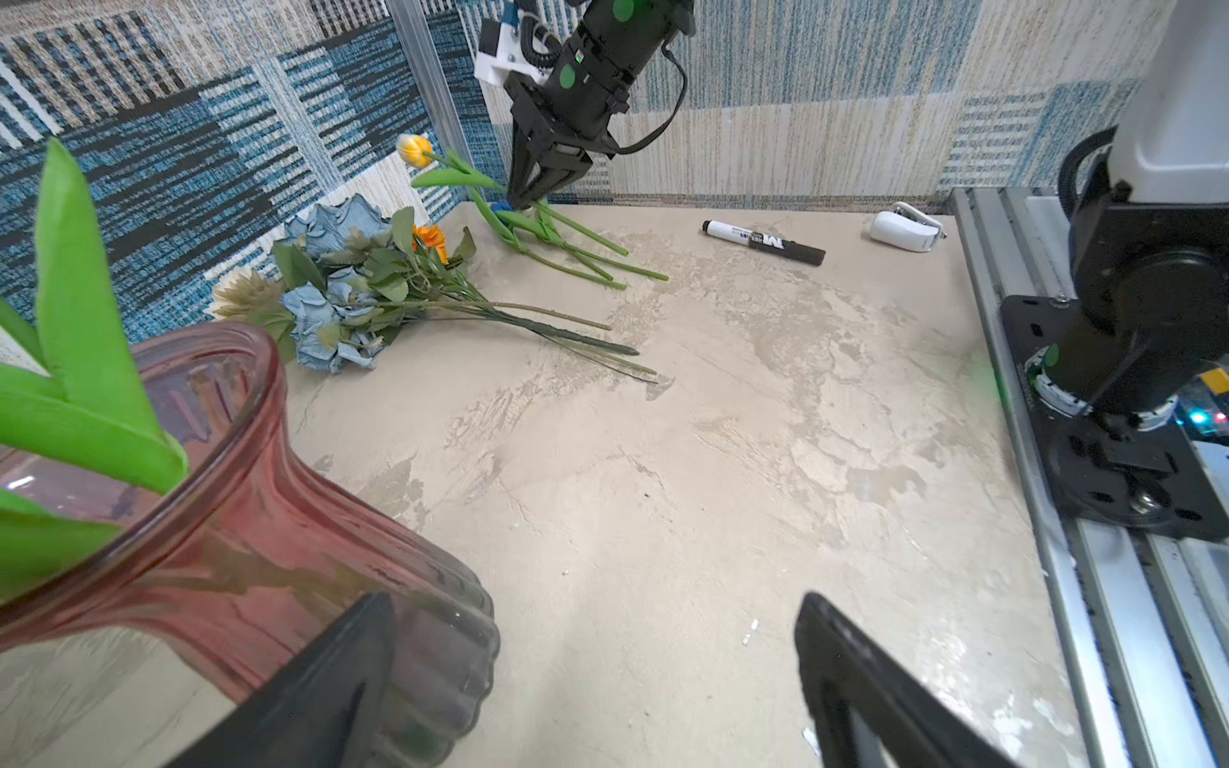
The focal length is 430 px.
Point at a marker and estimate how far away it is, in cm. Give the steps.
Pixel: (740, 235)
Edge pixels: (702, 225), (823, 258)
Span in pixels = √((823 − 702)² + (258 − 225)²) = 125 px
Actual span ≈ 14.3 cm
Distance = focal length × actual span / span in pixels = 430 × 14.3 / 125 = 49.2 cm
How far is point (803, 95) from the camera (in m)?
0.505
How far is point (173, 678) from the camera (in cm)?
28.3
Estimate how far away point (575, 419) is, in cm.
37.8
